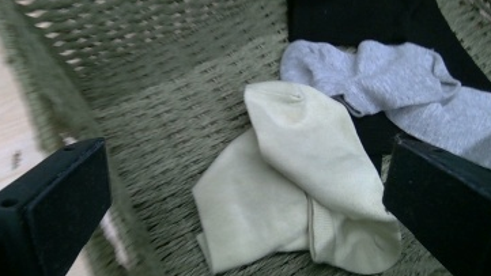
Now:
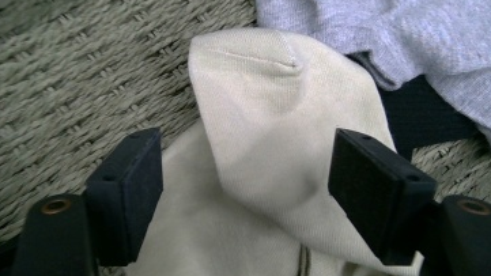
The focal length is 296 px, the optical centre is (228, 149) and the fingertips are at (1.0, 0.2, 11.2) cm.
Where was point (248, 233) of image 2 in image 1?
[275, 192]
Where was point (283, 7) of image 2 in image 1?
[295, 75]
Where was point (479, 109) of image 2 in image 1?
[420, 131]
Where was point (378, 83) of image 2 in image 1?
[350, 112]
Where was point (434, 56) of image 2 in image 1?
[383, 98]
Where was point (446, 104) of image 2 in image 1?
[400, 129]
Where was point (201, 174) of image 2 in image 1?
[247, 157]
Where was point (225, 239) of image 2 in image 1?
[260, 197]
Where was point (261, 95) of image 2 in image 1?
[282, 113]
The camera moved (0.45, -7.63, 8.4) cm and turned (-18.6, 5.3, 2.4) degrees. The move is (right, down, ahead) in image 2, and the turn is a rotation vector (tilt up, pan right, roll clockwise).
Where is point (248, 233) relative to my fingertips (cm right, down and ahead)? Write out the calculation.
Match in image 1: (275, 192)
Lens distortion: small
Without the rotation = (275, 192) rotated by (18.6, -5.3, -2.4) degrees = (247, 94)
Parallax in y = 94 − 233 = -139 px
Pixels from centre = 94 − 149 = -55 px
Depth = (focal length × move down − pixels from centre × move ahead) ÷ parallax = (296 × (-7.63) − (-55) × 8.4) ÷ (-139) = (-2258.48 − (-462)) ÷ (-139) = -1796.48 ÷ (-139) = 12.9 cm
Right of the camera = (x − centre x) × depth ÷ focal length = (248 − 228) × 12.9 ÷ 296 = 0.9 cm
Down from the camera = (y − centre y) × depth ÷ focal length = (233 − 149) × 12.9 ÷ 296 = 3.7 cm
Offset = (right, down, depth) − fingertips = (0.9, 3.7, 12.9) − (1.0, 0.2, 11.2) = (-0.1, 3.5, 1.7) cm
Would closing now pinch that exact spot? no
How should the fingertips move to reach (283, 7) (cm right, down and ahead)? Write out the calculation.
Match in image 1: (295, 75)
Lens distortion: small
Without the rotation = (295, 75) rotated by (18.6, -5.3, -2.4) degrees = (269, -41)
Parallax in y = -41 − 7 = -48 px
Pixels from centre = -41 − 149 = -190 px
Depth = (focal length × move down − pixels from centre × move ahead) ÷ parallax = (296 × (-7.63) − (-190) × 8.4) ÷ (-48) = (-2258.48 − (-1596)) ÷ (-48) = -662.48 ÷ (-48) = 13.8 cm
Right of the camera = (x − centre x) × depth ÷ focal length = (283 − 228) × 13.8 ÷ 296 = 2.6 cm
Down from the camera = (y − centre y) × depth ÷ focal length = (7 − 149) × 13.8 ÷ 296 = -6.6 cm
Offset = (right, down, depth) − fingertips = (2.6, -6.6, 13.8) − (1.0, 0.2, 11.2) = (1.6, -6.8, 2.6) cm
Would closing now pinch that exact spot? no
